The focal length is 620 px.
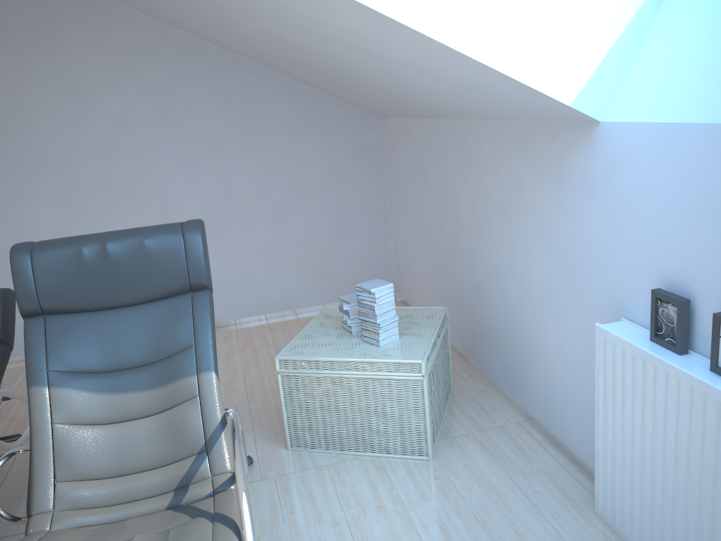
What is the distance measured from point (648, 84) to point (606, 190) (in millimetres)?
391

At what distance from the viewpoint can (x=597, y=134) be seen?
229 cm

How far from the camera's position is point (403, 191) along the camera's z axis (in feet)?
15.6

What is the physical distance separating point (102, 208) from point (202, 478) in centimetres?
301

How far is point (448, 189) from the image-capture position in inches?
150

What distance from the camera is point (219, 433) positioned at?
229 cm

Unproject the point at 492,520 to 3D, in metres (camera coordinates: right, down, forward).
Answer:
(0.53, 1.00, 2.49)

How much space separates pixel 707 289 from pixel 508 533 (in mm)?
1193

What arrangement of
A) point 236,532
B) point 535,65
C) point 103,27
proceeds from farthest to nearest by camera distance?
point 103,27 > point 535,65 > point 236,532

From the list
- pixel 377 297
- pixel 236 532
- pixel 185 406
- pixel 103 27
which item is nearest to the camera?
pixel 236 532

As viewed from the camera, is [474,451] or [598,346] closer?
[598,346]

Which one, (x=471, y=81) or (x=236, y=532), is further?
(x=471, y=81)

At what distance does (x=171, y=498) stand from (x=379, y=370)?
3.54 ft

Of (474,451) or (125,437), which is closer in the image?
(125,437)

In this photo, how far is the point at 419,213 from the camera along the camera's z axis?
14.5 feet

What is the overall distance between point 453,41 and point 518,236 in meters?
1.21

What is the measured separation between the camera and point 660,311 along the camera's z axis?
2.04 m

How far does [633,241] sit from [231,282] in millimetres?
3453

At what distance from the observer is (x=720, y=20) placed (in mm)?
1892

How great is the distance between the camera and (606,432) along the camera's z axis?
231cm

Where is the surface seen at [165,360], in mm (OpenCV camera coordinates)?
(-752, 347, 2411)

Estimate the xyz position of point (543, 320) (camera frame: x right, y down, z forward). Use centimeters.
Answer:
(85, 23, 291)

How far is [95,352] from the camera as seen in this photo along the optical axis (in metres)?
2.39
